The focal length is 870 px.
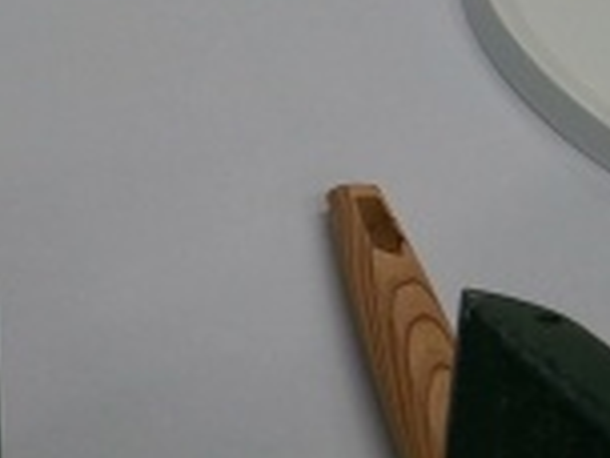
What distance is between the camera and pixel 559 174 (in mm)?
285

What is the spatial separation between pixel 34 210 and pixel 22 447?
68mm

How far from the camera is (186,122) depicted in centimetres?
25.6

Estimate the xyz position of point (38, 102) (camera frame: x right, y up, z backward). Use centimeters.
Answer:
(-7.7, 3.7, -24.5)

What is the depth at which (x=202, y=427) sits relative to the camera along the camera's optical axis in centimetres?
19.4

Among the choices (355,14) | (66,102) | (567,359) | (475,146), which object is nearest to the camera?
(567,359)

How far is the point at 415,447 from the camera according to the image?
0.619 ft

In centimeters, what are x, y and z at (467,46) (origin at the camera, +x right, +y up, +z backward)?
(5.3, 6.1, -31.6)

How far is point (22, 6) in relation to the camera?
0.27 m

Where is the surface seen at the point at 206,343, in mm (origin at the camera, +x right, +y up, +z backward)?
(-24, -27, -208)

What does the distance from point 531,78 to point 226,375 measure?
15.5 centimetres

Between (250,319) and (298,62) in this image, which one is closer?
(250,319)

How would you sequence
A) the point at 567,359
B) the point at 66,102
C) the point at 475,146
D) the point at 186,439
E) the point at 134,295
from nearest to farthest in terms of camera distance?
the point at 567,359 → the point at 186,439 → the point at 134,295 → the point at 66,102 → the point at 475,146

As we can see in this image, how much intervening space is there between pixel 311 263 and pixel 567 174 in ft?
0.31

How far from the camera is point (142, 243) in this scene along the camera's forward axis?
22.3cm

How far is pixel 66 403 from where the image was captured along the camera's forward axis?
188 mm

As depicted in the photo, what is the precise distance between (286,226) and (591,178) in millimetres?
102

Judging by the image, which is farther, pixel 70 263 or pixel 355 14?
pixel 355 14

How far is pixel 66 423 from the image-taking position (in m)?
0.18

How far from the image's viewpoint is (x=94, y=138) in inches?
9.53

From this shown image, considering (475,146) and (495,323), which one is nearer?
(495,323)

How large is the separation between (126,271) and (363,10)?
0.476ft

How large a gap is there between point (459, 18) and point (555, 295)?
0.12 metres
